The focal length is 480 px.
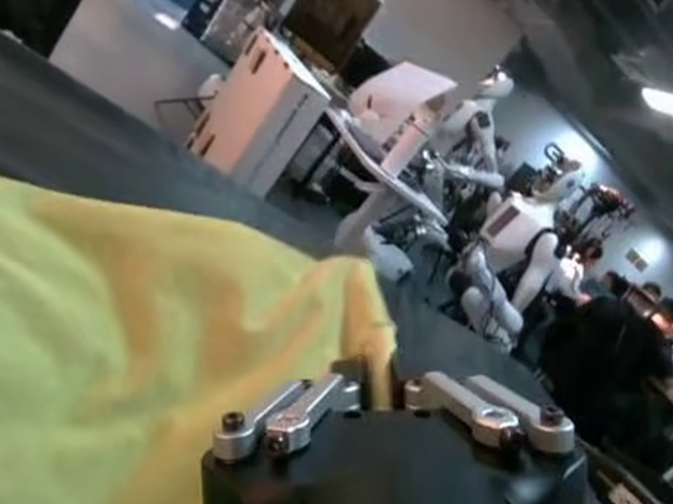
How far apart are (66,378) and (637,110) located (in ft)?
25.653

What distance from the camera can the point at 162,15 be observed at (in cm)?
534.0

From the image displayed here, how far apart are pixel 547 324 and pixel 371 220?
2.453 metres

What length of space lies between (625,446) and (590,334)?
0.737 m

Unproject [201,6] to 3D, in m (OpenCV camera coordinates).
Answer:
(-1.670, -3.043, 6.027)

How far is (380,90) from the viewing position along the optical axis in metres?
2.738

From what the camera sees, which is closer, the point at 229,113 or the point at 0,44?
the point at 0,44

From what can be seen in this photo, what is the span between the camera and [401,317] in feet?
1.985

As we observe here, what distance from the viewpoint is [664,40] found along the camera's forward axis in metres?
4.795

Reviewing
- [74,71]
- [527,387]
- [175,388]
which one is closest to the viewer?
[175,388]

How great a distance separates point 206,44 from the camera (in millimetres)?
5723

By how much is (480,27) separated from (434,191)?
212.80 inches

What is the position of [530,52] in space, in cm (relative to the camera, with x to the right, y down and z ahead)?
(280.8, -289.7, 682.9)

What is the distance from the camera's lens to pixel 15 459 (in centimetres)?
19.2

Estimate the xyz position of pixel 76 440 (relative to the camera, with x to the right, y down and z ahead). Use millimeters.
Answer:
(-112, 81, 212)

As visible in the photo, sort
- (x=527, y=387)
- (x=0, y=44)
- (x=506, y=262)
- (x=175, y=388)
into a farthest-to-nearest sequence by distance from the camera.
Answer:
1. (x=506, y=262)
2. (x=527, y=387)
3. (x=0, y=44)
4. (x=175, y=388)

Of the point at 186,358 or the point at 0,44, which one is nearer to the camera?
the point at 186,358

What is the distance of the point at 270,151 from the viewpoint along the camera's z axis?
119.9 cm

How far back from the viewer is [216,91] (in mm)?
3630

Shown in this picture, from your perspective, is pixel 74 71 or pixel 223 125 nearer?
pixel 223 125

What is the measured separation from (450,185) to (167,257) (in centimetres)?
285.4

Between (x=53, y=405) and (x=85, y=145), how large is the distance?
274 millimetres

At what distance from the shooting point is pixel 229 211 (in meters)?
0.505
